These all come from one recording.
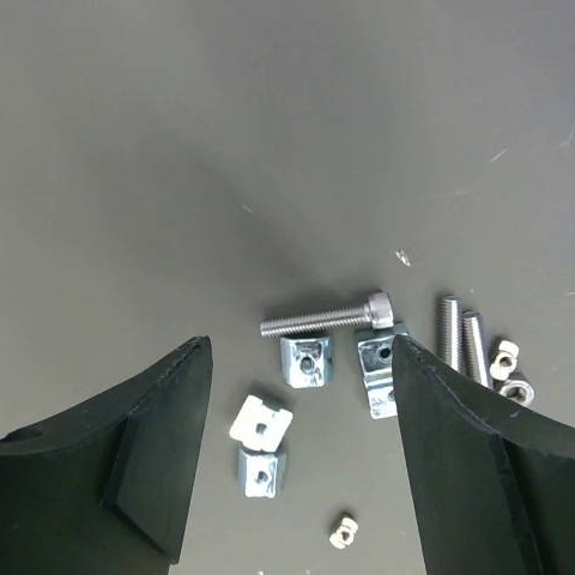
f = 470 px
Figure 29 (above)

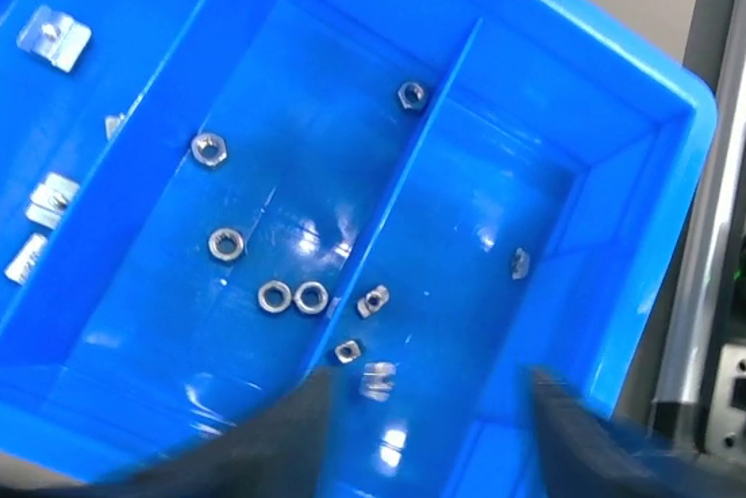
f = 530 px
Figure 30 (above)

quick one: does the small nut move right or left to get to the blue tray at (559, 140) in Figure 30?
right
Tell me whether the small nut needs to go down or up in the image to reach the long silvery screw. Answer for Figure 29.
up
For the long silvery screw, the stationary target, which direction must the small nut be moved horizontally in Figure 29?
right
